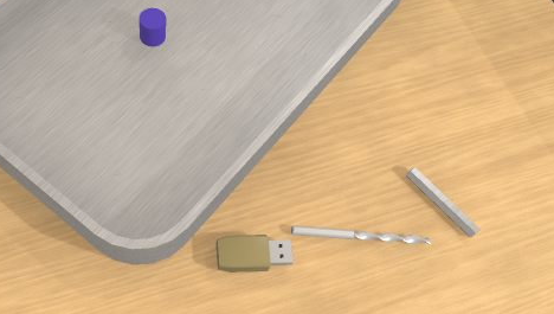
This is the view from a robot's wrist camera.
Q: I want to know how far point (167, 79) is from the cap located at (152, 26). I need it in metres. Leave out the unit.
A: 0.031
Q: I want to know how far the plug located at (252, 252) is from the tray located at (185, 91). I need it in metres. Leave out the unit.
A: 0.104
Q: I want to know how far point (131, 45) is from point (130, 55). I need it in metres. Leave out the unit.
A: 0.007
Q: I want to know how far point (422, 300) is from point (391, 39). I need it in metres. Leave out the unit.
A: 0.165
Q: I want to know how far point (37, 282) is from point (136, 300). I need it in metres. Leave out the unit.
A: 0.049
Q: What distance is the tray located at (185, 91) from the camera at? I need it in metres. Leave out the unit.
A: 0.333
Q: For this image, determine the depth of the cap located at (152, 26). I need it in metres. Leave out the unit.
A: 0.331
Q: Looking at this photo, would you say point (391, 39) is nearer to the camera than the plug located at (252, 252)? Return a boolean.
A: false
